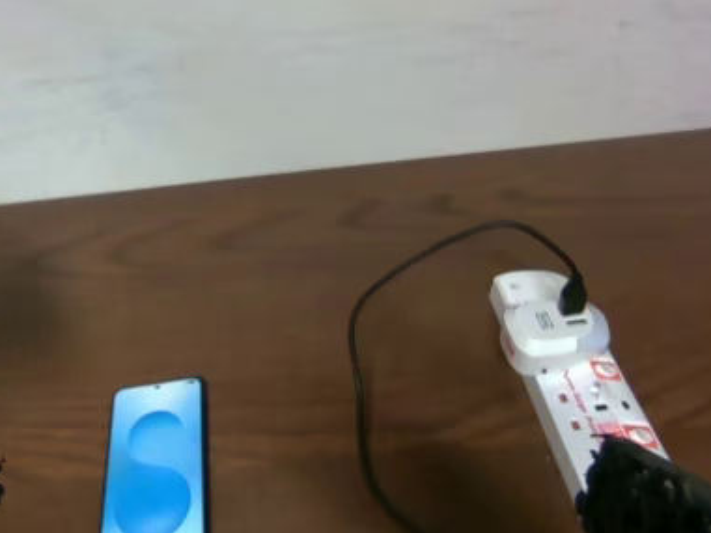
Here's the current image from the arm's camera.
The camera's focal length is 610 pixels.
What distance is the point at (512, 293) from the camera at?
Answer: Roughly 506 millimetres from the viewpoint.
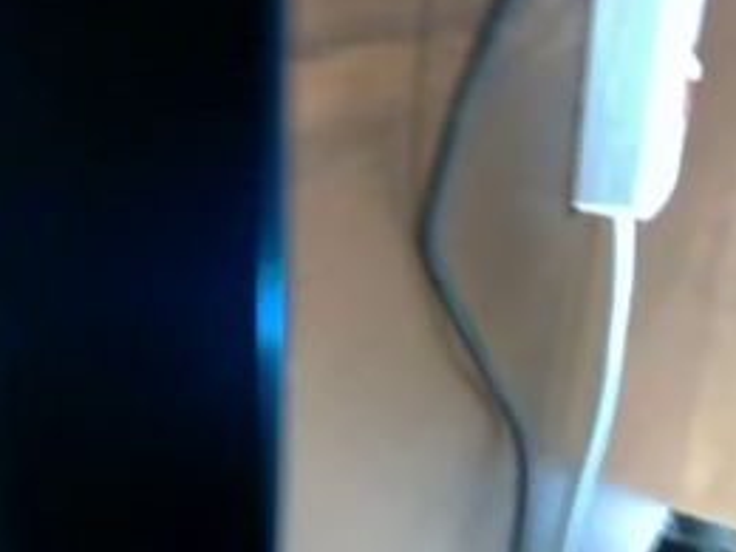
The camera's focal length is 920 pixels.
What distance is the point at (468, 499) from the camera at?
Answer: Roughly 327 millimetres from the viewpoint.
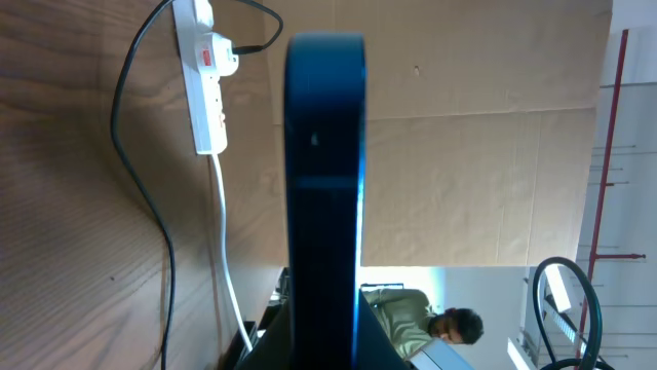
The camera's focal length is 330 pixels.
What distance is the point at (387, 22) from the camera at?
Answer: Roughly 785 millimetres from the viewpoint.
